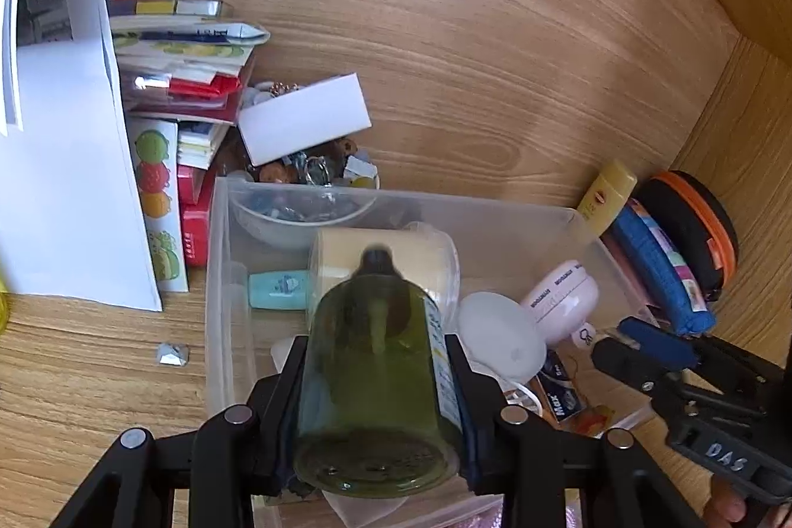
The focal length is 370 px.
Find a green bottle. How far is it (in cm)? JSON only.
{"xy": [378, 412], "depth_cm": 7.1}
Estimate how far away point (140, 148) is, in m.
0.14
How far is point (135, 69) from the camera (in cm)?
10.3
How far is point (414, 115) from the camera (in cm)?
27.7
